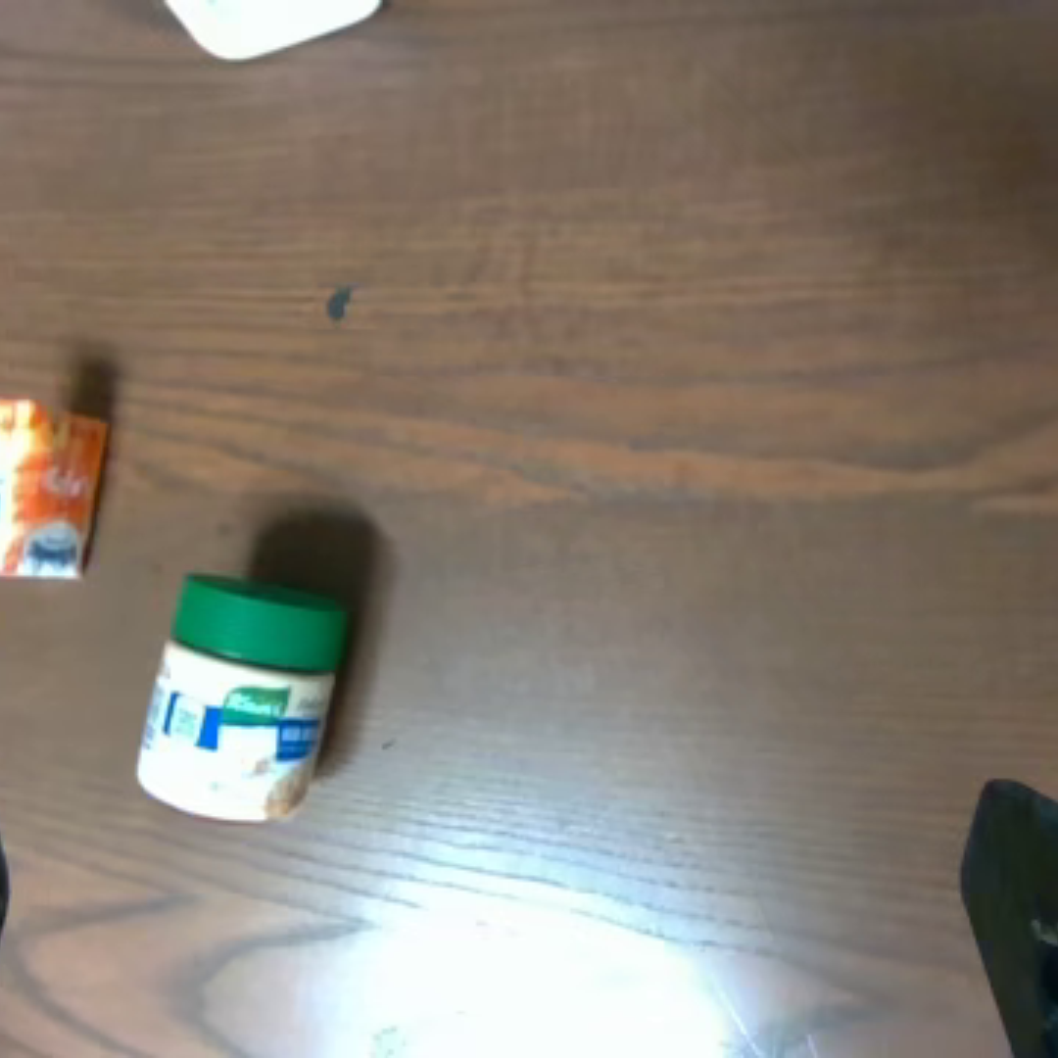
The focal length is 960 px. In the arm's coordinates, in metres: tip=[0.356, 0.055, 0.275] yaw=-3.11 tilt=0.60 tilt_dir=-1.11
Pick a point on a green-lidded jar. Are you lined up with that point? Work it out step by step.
Green-lidded jar: pixel (257, 642)
Where the gripper would land if it went straight down: (674, 694)
Error right in the image ~ -0.144 m
Error up in the image ~ 0.019 m
Image right, in the arm's axes = (cos(yaw), sin(yaw)) = (cos(-3.11), sin(-3.11)) = (-1.000, -0.032)
Image up, in the arm's axes = (-sin(yaw), cos(yaw)) = (0.032, -1.000)
Move = error right * image right + error up * image up = -0.144 * (-1.000, -0.032) + 0.019 * (0.032, -1.000) = (0.145, -0.014) m
New position = tip + move = (0.356, 0.055) + (0.145, -0.014) = (0.501, 0.041) m
Length of the move = sqrt(0.145**2 + (-0.014)**2) = 0.146 m
Lined up (within 0.02 m)? 0.146 >= 0.02, so no
